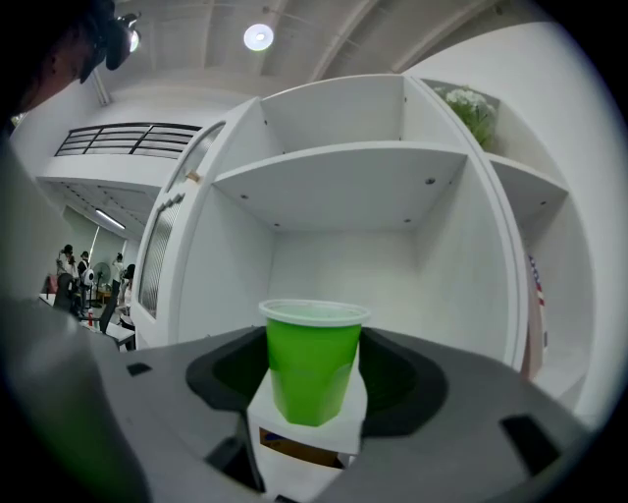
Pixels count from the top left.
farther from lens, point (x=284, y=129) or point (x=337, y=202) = point (x=284, y=129)
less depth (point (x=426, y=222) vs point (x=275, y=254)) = point (x=426, y=222)
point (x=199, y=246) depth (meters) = 0.207
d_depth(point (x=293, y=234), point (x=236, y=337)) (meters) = 0.358
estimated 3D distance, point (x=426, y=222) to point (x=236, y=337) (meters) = 0.357
